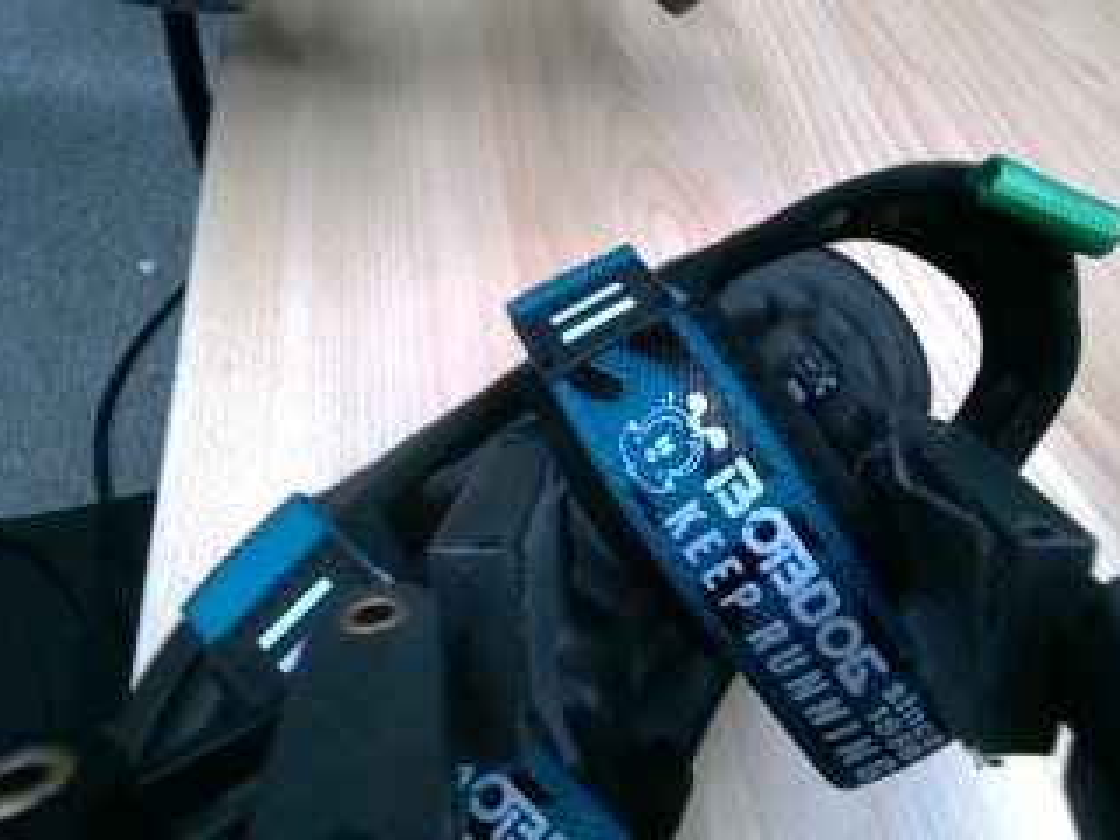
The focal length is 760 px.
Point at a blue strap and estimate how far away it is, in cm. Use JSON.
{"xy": [715, 498], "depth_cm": 8.9}
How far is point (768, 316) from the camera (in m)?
0.12
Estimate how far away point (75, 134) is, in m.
1.13
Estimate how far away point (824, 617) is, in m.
0.09
